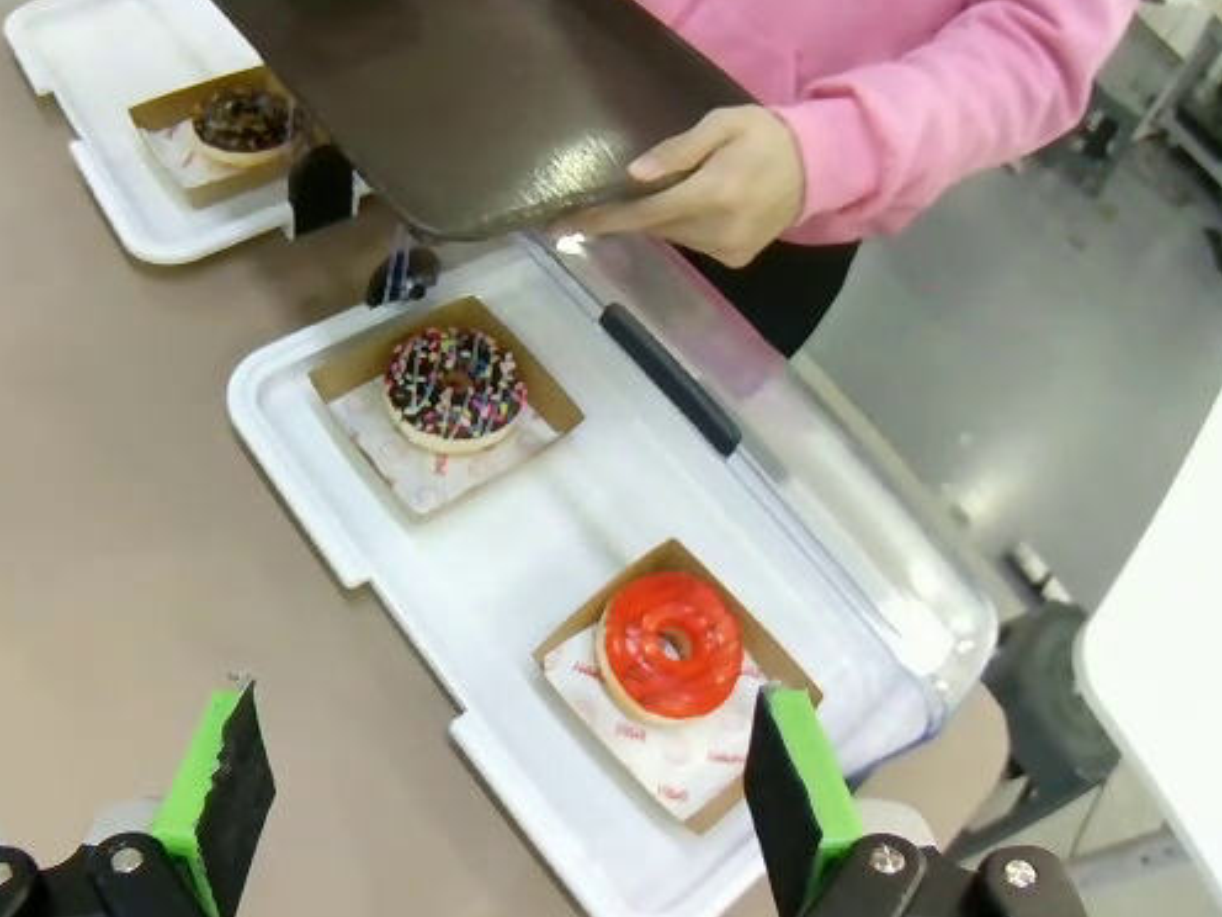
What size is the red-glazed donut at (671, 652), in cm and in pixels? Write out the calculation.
Actual span ≈ 9.0 cm
Edge pixels: (657, 576), (681, 722)
Span in pixels = sqrt((681 - 657)^2 + (722 - 576)^2) = 148 px
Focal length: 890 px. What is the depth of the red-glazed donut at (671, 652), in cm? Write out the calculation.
Distance = focal length * actual span / span in pixels = 890 * 9.0 / 148 = 54.1 cm
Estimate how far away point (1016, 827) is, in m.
1.244
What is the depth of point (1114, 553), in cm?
193.0
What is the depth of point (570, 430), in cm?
59.9
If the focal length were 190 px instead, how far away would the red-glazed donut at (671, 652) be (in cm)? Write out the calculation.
Distance = focal length * actual span / span in pixels = 190 * 9.0 / 148 = 11.6 cm
